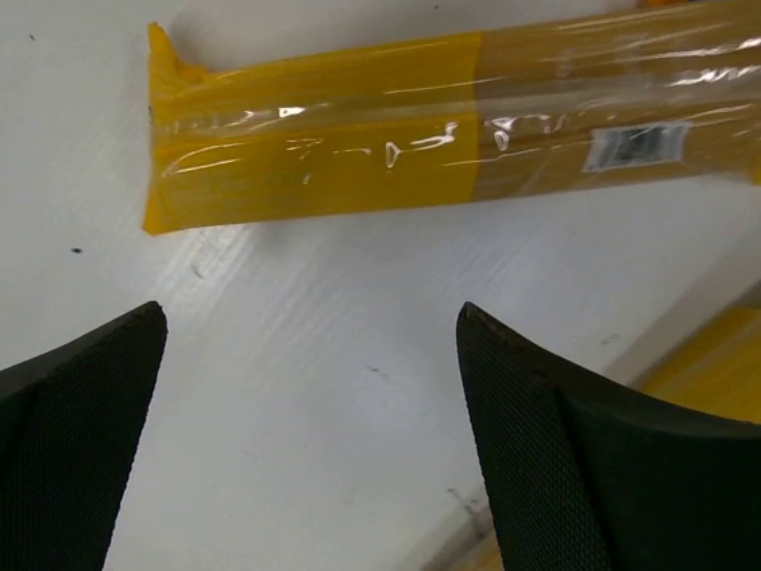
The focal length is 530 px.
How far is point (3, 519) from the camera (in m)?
0.08
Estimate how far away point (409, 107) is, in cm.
20.9
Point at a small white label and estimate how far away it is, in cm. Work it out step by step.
Pixel: (648, 145)
Edge pixels: (589, 151), (683, 142)
Apparent size = √((683 − 589)² + (151 − 142)²) = 94 px
True size ≈ 3.7 cm
Distance = focal length × true size ÷ apparent size = 530 × 3.7 ÷ 94 = 20.9 cm
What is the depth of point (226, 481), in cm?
28.9
